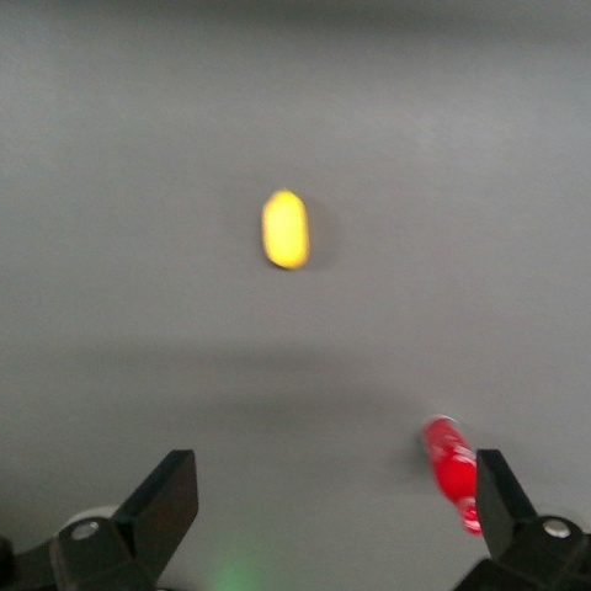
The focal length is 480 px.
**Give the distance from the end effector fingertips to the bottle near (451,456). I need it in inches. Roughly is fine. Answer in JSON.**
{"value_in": 16}

